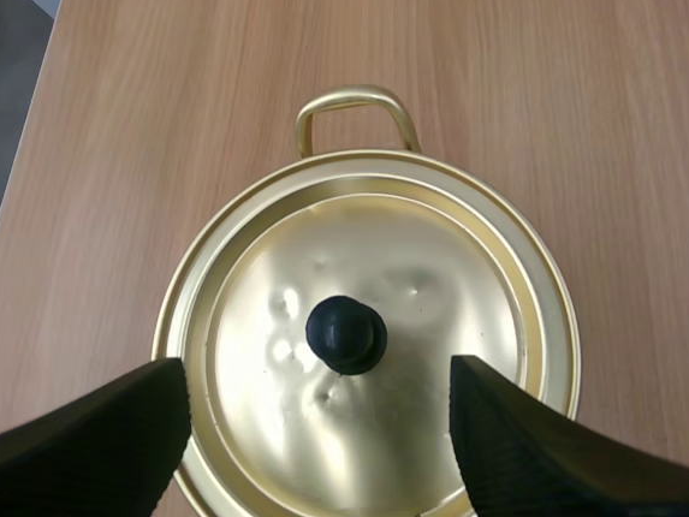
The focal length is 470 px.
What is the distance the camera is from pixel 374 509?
171 millimetres

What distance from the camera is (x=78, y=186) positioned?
329 mm

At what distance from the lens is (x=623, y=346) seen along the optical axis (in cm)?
22.7

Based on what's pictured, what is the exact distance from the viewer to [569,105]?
0.877 ft

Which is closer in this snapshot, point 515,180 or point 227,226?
point 227,226

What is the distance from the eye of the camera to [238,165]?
12.03 inches

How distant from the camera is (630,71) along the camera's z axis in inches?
10.41

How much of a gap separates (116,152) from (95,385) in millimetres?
157

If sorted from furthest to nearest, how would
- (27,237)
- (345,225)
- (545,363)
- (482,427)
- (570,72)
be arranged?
1. (27,237)
2. (570,72)
3. (345,225)
4. (545,363)
5. (482,427)

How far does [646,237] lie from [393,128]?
0.509 feet

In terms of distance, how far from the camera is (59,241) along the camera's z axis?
0.320m

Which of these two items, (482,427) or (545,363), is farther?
(545,363)

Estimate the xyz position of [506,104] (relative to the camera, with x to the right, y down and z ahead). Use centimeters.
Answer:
(9.8, -9.3, 27.6)

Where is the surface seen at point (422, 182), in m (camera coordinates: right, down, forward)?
(0.033, -0.032, 0.197)

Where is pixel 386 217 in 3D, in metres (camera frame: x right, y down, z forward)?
(0.018, -0.018, 0.200)

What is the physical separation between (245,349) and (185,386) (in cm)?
7.6

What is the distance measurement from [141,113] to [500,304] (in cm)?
28.4

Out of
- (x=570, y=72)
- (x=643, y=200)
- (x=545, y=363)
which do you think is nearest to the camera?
(x=545, y=363)

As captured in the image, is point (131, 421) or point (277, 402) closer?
point (131, 421)

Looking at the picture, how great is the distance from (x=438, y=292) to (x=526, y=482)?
0.116m

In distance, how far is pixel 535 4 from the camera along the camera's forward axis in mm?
291

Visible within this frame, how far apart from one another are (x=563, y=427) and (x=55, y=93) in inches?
16.13

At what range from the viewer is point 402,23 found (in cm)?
30.9
